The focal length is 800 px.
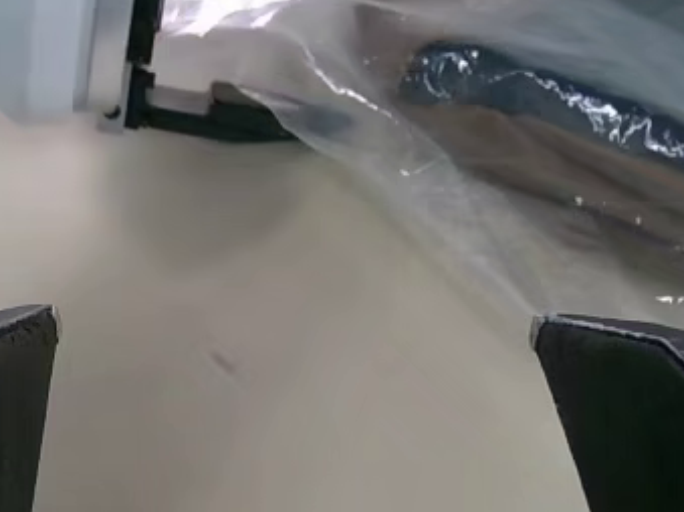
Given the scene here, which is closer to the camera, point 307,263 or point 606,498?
point 606,498

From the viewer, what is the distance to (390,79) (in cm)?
27.6

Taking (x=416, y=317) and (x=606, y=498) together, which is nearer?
(x=606, y=498)

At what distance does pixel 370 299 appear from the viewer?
0.232 meters

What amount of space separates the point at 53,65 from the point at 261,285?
0.272 feet

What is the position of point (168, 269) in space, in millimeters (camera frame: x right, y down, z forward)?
(-51, 4, 230)

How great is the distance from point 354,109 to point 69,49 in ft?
0.342

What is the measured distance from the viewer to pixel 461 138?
278 millimetres

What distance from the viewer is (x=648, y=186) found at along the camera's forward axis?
26.1 cm

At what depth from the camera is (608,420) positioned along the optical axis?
8.9cm

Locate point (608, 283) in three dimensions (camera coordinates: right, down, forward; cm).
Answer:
(7.8, 0.8, 24.8)

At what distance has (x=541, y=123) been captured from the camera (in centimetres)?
27.2

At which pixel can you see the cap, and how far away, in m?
[614, 117], 0.265 m

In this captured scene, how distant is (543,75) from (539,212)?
0.045 meters

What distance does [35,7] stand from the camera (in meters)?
0.184

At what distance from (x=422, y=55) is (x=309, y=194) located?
64 mm

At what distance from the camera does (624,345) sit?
85 mm
